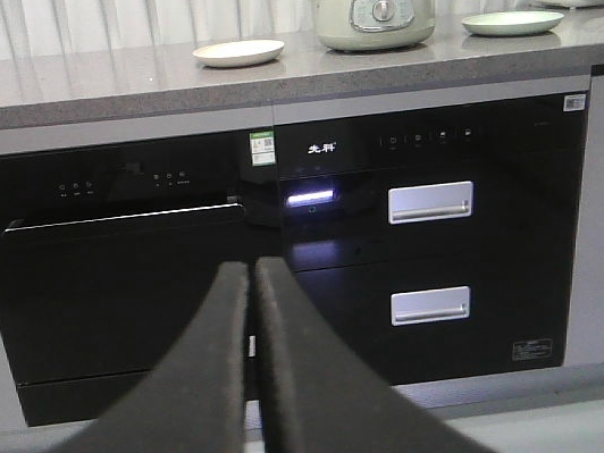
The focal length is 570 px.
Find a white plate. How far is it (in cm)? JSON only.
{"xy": [228, 58], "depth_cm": 111.0}
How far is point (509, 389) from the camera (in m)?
1.29
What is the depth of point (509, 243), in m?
1.15
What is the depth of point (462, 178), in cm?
109.7
